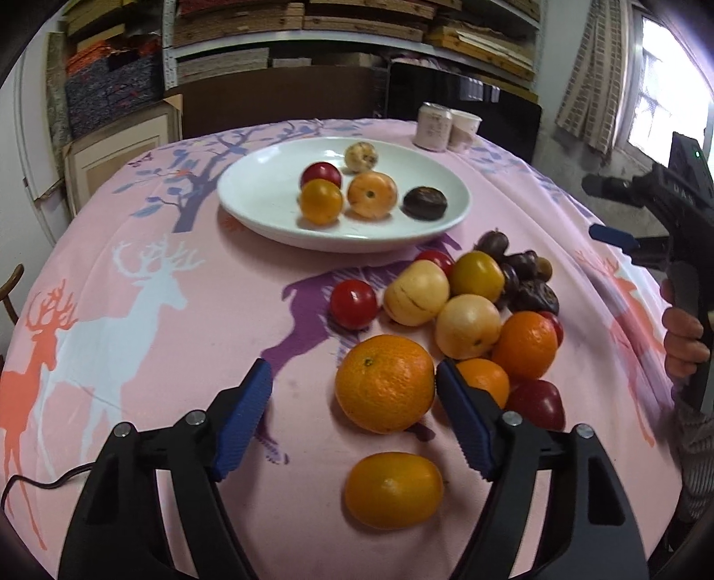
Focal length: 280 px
Along the viewing direction, how far away is the large orange at x=385, y=384, in centimetres? Answer: 10.8
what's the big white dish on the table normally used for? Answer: serving or holding food
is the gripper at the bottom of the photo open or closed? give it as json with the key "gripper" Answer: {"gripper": "open"}
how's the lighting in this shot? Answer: it's lit well enough to see the table clearly, with a very bright window on the right.
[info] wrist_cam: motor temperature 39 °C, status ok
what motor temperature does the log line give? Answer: the log gives a motor temperature of 39 °c.
Estimate depth: the white plate at x=250, y=201. In centimetres, please. Answer: 24.8
